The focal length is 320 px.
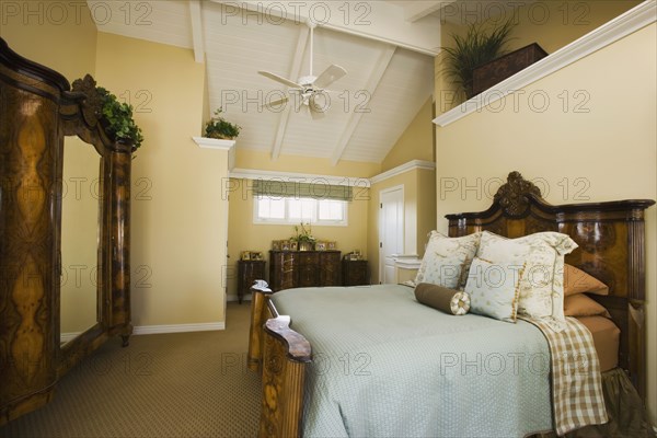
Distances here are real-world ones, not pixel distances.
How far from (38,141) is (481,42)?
3942 mm

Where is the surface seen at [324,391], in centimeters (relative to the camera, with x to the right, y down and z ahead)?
(-1, 60, 111)

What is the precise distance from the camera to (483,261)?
6.42 ft

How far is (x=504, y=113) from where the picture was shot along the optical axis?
2.78 metres

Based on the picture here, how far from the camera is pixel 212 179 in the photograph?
3.77m

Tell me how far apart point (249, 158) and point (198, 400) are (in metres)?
4.23

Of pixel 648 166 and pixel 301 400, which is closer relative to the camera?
pixel 301 400

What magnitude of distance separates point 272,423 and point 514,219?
228cm

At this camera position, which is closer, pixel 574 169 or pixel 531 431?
pixel 531 431

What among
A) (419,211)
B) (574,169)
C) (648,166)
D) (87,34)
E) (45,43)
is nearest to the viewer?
(648,166)

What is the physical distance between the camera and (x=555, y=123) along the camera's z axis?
2.35m

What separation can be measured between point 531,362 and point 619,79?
5.95 feet

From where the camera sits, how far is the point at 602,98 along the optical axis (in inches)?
80.9

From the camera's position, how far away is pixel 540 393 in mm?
1503

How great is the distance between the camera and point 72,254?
2.14 m

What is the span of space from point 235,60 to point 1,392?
12.8 feet

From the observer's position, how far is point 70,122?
207 cm

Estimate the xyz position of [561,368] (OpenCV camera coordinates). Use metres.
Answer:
(1.12, 0.72, 1.54)

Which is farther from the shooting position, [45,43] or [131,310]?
[131,310]

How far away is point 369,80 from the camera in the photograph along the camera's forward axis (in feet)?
15.1

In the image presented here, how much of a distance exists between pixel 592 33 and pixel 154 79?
13.2 feet

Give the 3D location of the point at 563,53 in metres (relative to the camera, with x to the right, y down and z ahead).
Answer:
(1.66, -1.17, 2.25)

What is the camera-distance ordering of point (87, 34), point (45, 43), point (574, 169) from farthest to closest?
point (87, 34) > point (45, 43) > point (574, 169)
